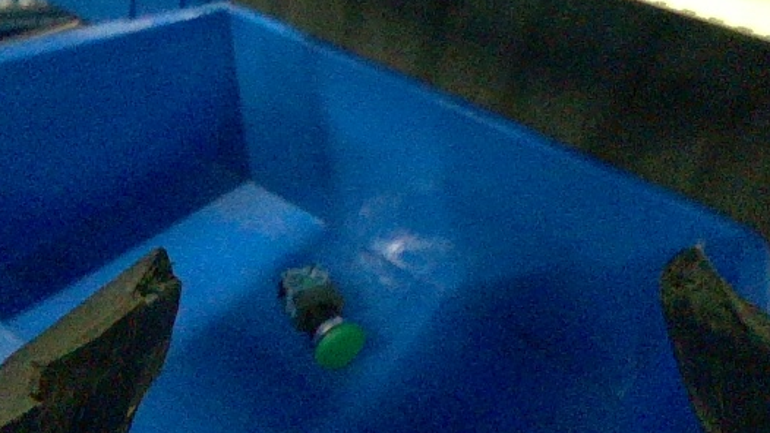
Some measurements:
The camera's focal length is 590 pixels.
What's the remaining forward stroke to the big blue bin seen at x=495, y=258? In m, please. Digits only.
0.282
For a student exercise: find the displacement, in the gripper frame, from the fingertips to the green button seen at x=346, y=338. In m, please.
left by 0.027 / down by 0.255 / forward by 0.205
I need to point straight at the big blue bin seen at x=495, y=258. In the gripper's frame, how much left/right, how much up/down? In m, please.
right by 0.088 / down by 0.248
